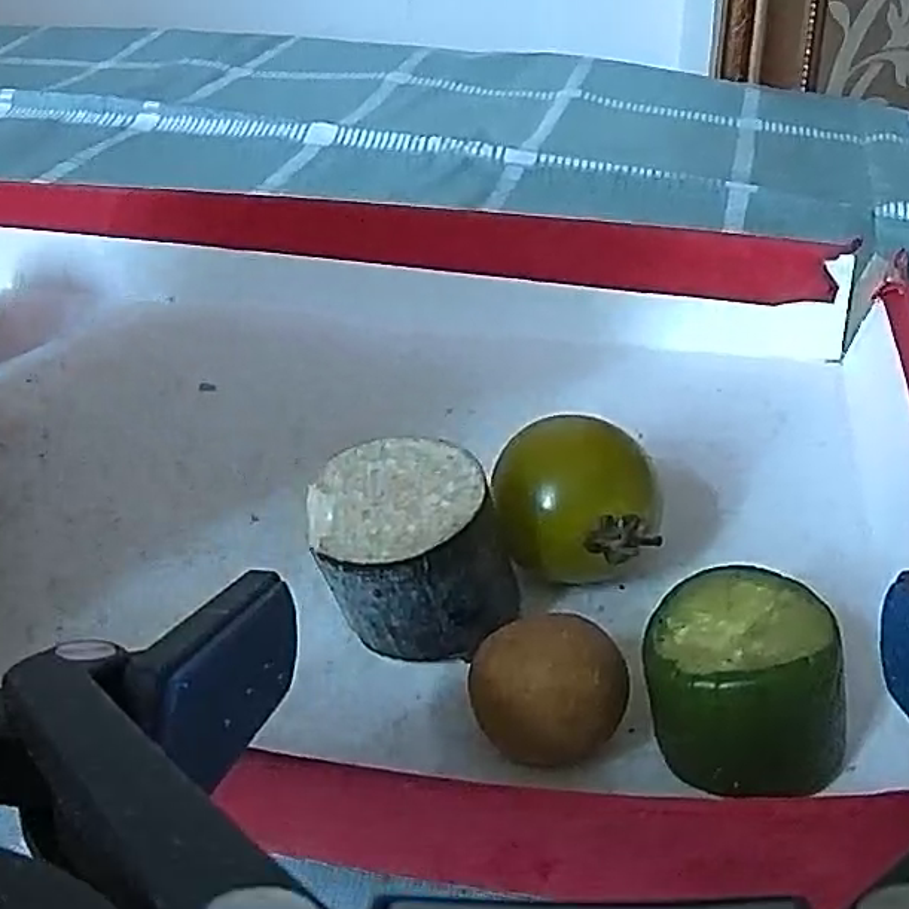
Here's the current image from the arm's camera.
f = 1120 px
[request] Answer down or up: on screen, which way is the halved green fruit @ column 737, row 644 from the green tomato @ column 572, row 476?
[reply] down
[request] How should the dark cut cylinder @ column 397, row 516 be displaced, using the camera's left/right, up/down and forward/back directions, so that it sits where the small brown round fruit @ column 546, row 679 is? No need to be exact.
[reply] right 27 millimetres, down 23 millimetres and back 19 millimetres
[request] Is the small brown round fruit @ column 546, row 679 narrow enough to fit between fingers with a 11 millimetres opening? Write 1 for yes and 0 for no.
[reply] 0
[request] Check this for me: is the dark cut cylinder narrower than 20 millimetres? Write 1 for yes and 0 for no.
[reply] 0
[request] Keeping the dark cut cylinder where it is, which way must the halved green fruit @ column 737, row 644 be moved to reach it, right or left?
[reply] left
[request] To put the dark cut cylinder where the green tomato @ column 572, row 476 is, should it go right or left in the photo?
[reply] right
